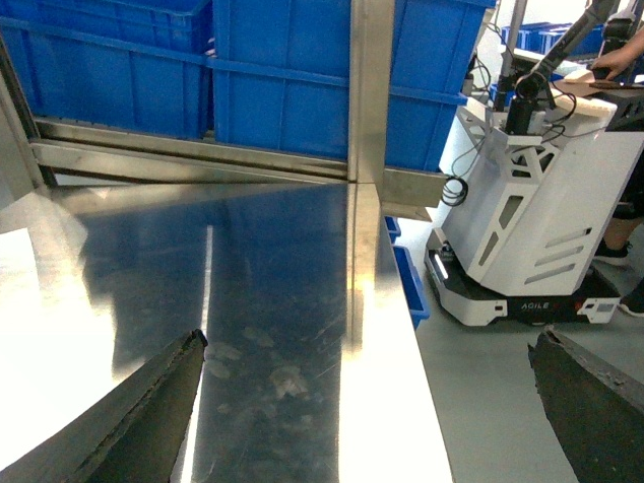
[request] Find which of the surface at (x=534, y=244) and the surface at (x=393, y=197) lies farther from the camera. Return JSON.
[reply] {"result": "surface at (x=534, y=244)"}
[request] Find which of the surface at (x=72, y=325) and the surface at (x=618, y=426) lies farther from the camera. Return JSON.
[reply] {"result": "surface at (x=72, y=325)"}
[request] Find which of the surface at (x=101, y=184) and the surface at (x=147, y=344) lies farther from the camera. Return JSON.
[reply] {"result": "surface at (x=101, y=184)"}
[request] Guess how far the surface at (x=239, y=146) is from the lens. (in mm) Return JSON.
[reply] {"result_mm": 779}
